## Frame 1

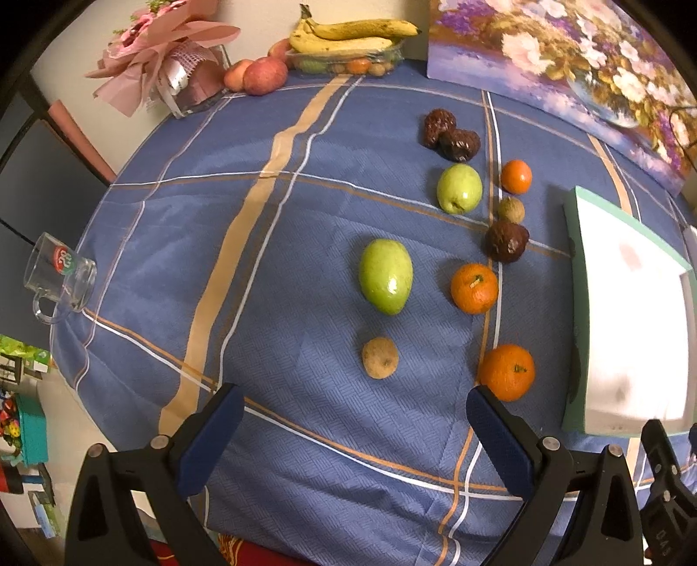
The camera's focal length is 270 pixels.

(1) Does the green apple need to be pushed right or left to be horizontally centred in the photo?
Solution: Left.
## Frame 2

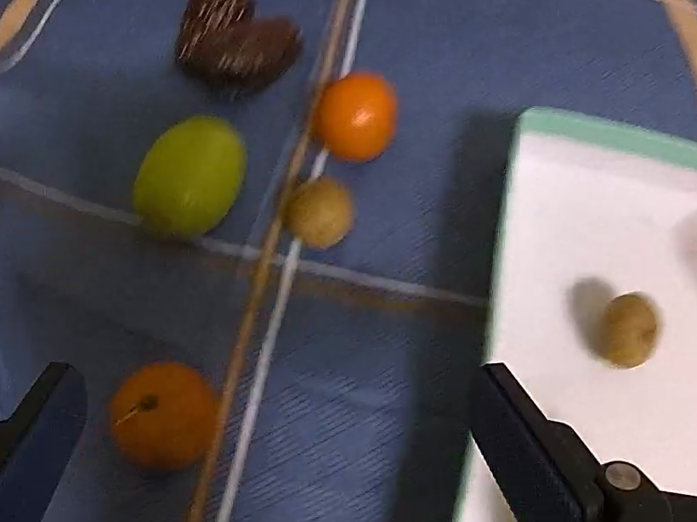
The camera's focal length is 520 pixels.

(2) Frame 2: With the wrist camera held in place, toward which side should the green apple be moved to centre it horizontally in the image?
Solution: Right.
